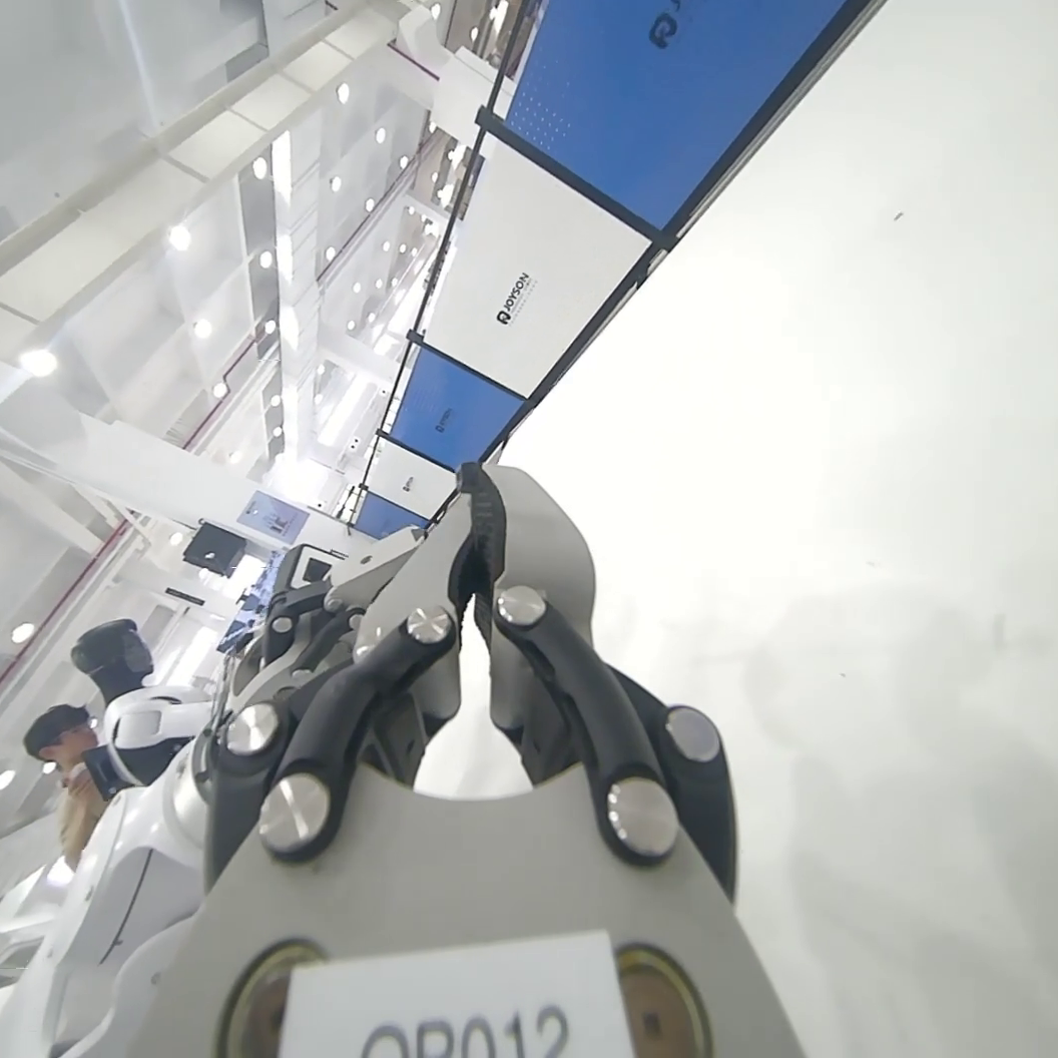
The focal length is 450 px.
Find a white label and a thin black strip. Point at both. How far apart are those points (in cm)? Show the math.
White label: pixel (545, 997), depth ≈ 4.4 cm
Thin black strip: pixel (488, 119), depth ≈ 184.5 cm
Difference in the image plane ≈ 161.6 cm
Depth difference = 184.5 − 4.4 = 180.1 cm
Distance = √(difference in the image plane² + depth difference²) = √(161.6² + 180.1²) = 242.0 cm
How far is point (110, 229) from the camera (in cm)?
342.2
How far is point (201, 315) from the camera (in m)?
4.410
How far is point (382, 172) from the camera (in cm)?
558.6
